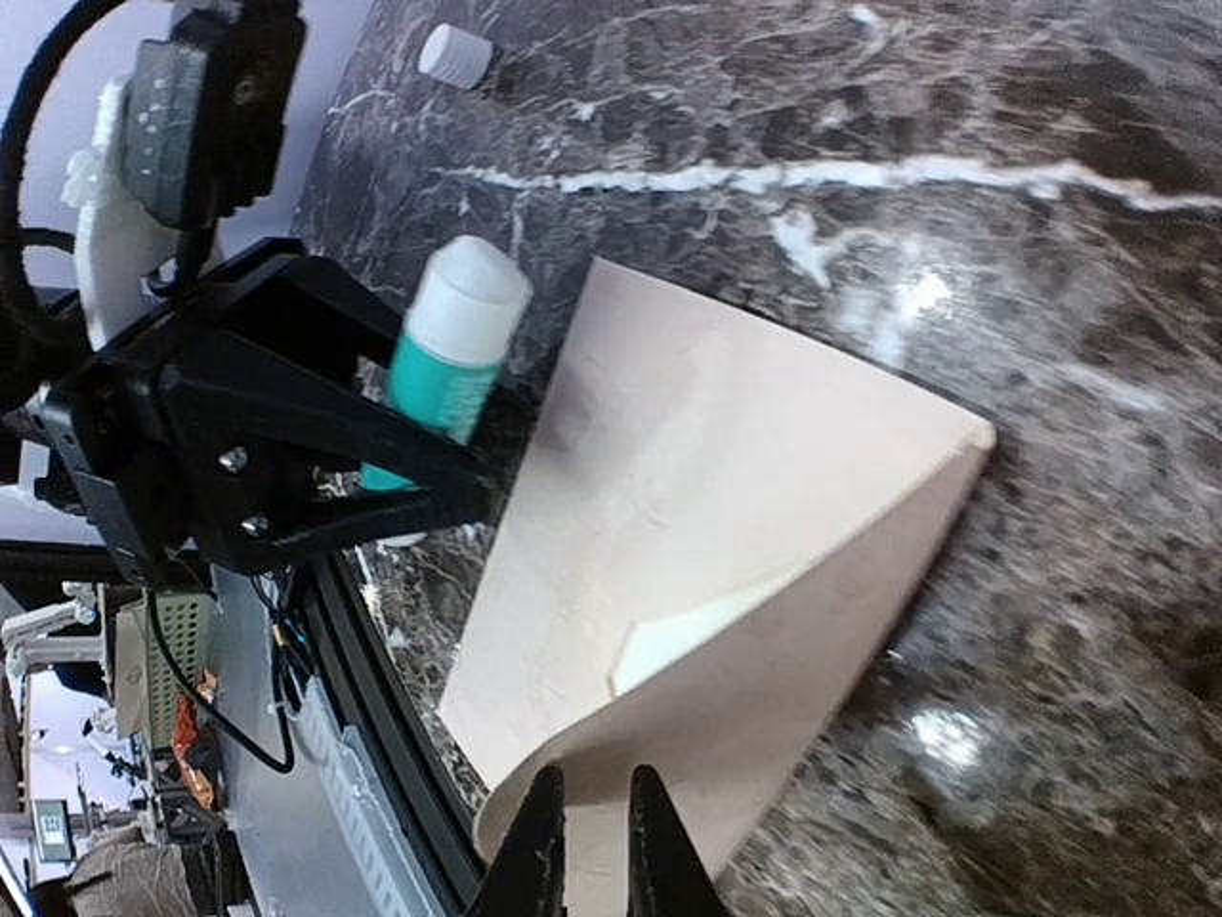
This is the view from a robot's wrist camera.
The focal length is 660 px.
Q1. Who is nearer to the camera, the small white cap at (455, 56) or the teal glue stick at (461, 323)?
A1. teal glue stick

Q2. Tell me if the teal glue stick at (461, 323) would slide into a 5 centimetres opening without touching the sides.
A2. yes

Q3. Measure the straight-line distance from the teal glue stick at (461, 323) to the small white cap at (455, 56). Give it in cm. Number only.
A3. 17.2

